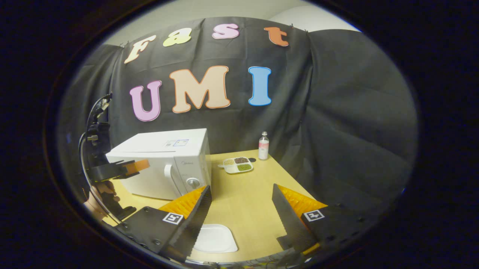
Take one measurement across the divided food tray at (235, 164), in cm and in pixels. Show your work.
True span ~ 17.9 cm
Opposite edges: (219, 167), (251, 163)
Apparent span = sqrt((251 - 219)**2 + (167 - 163)**2) = 32 px
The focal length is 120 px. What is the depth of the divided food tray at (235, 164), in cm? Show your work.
Distance from the camera = focal length * true span / apparent span = 120 * 17.9 / 32 = 67.1 cm
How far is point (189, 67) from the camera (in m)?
0.575
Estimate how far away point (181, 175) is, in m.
0.337
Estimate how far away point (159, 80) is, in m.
0.555
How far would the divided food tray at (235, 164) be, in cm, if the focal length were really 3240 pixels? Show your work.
Distance from the camera = focal length * true span / apparent span = 3240 * 17.9 / 32 = 1812.4 cm
